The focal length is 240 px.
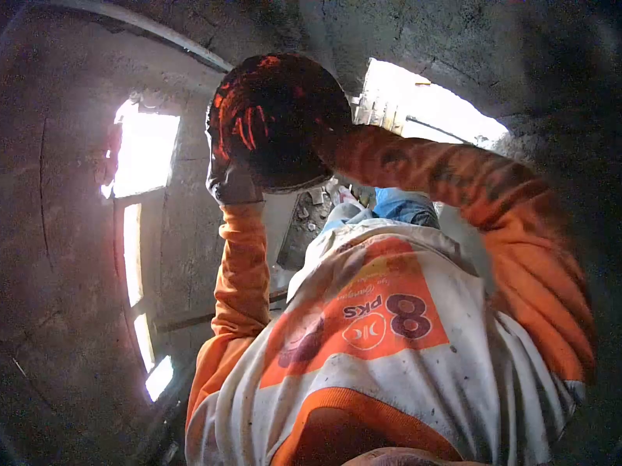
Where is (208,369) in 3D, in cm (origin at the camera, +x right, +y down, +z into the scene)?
(-13.9, 18.2, 26.1)

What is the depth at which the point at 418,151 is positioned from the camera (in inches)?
8.98

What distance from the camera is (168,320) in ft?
2.58

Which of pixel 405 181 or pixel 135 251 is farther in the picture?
pixel 135 251

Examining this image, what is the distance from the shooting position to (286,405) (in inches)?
5.91

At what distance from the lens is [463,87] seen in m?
0.64

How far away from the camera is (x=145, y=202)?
1.673ft

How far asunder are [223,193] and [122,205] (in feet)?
1.09

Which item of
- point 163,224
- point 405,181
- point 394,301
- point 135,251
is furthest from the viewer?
point 163,224

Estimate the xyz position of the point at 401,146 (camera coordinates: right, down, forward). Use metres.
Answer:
(0.099, -0.096, 0.237)

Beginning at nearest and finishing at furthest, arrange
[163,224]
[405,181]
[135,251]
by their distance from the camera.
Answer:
1. [405,181]
2. [135,251]
3. [163,224]

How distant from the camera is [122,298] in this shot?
49.2cm

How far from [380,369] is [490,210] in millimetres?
178

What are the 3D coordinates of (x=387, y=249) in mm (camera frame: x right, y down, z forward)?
(108, 23, 324)

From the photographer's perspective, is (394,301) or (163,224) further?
(163,224)

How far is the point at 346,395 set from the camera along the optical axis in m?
0.12

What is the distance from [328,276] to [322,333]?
116 millimetres

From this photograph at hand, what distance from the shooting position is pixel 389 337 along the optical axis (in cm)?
17.3

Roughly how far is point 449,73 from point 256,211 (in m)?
0.83

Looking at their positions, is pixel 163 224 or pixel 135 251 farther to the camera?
pixel 163 224

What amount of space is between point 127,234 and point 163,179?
0.608 ft

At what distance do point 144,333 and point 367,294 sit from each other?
81.6cm

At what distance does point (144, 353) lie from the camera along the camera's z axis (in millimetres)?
639
